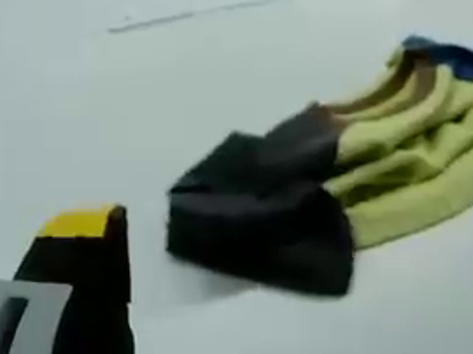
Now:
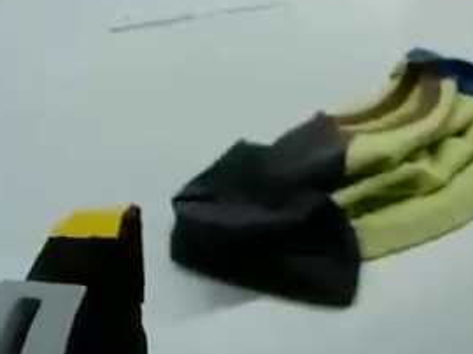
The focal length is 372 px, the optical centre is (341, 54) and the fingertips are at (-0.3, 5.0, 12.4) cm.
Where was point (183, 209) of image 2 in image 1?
[178, 200]
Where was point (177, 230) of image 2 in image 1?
[173, 221]
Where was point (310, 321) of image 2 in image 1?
[305, 311]
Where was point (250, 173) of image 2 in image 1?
[242, 164]
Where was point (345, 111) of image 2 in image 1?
[341, 100]
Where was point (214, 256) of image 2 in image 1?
[208, 247]
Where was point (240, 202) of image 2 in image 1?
[233, 192]
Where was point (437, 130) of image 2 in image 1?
[432, 116]
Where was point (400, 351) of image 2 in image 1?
[395, 341]
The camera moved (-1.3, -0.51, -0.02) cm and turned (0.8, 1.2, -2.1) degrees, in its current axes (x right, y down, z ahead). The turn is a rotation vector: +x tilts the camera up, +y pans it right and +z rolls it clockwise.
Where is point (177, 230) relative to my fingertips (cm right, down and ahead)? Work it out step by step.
In image 1: (173, 221)
Lens distortion: too large to triangulate
Depth ≈ 20.4 cm
Right of the camera ≈ -10.6 cm
Down from the camera ≈ 11.4 cm
From the fingertips = (right, down, depth) - fingertips = (-10.6, 11.4, 20.4) - (-0.3, 5.0, 12.4) = (-10.3, 6.4, 8.0) cm
Between the fingers? no
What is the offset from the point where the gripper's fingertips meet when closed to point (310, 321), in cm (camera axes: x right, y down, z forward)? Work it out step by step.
In image 1: (305, 311)
Lens distortion: too large to triangulate
Depth ≈ 17.7 cm
Right of the camera ≈ -1.8 cm
Down from the camera ≈ 15.7 cm
From the fingertips = (right, down, depth) - fingertips = (-1.8, 15.7, 17.7) - (-0.3, 5.0, 12.4) = (-1.5, 10.7, 5.3) cm
Between the fingers? no
